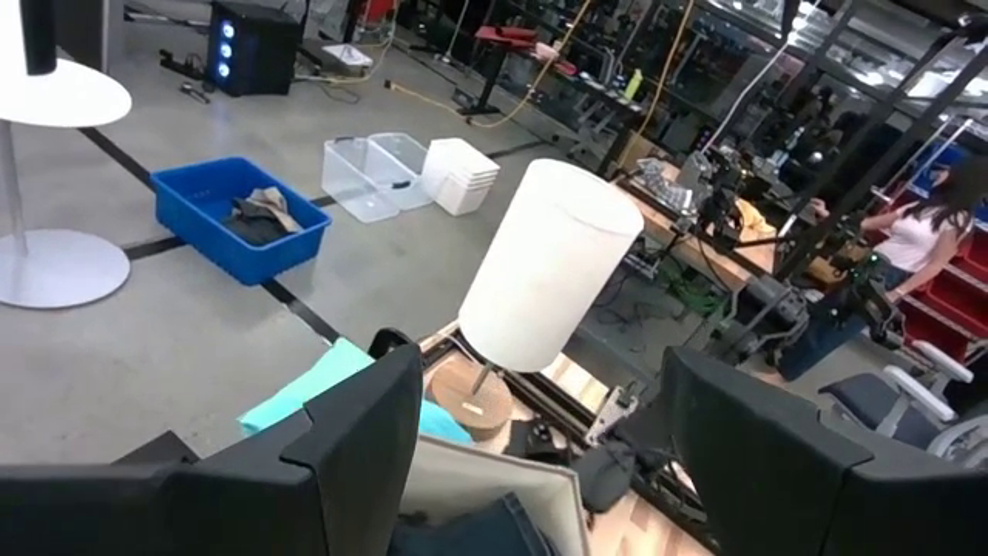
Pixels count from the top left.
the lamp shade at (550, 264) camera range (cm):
59.5
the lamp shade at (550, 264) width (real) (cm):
15.3
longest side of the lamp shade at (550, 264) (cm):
28.1
